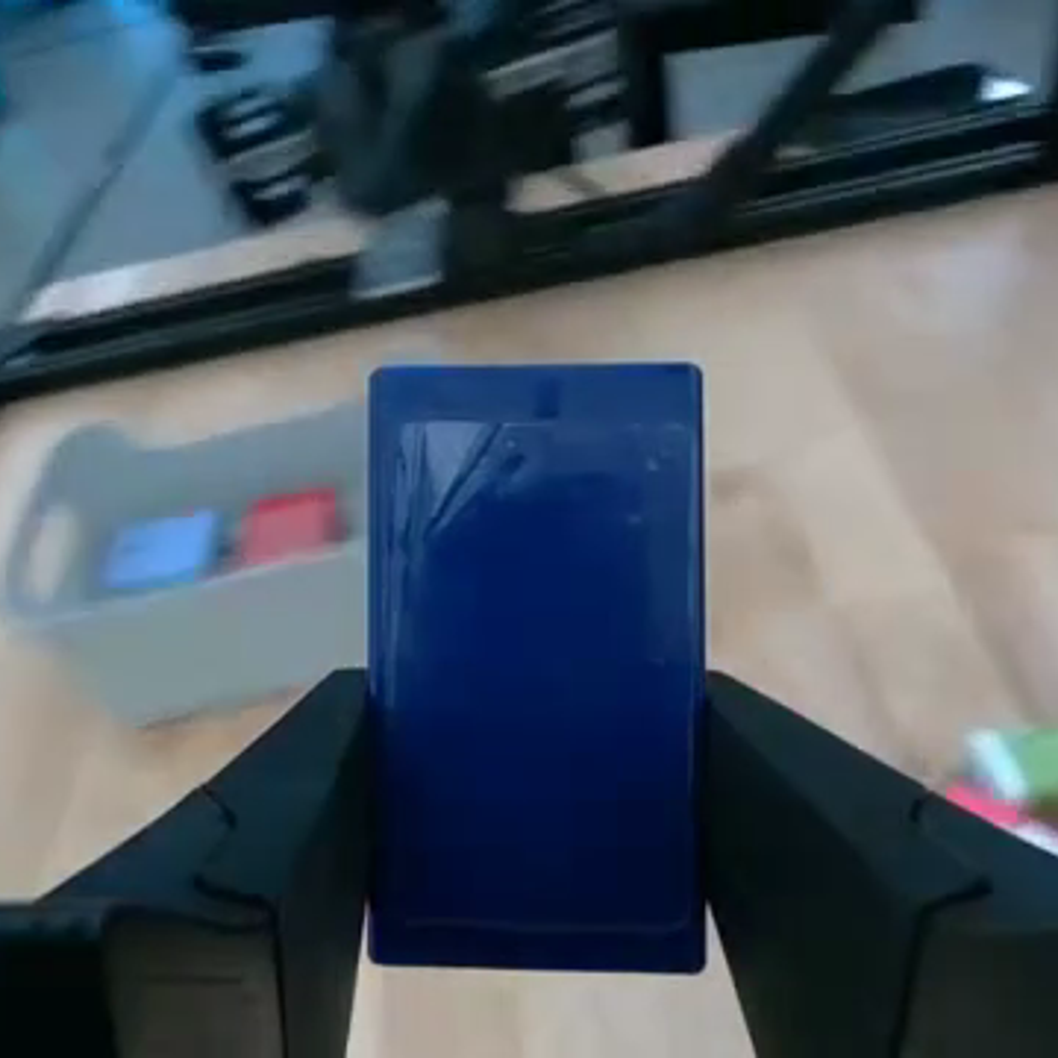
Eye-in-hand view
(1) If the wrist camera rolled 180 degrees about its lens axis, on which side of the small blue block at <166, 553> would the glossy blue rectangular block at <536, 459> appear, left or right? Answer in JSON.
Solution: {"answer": "left"}
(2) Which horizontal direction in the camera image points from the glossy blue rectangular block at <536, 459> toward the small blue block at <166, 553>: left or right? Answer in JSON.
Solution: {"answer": "left"}
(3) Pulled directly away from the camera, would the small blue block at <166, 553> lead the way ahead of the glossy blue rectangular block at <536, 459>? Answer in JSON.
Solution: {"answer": "yes"}
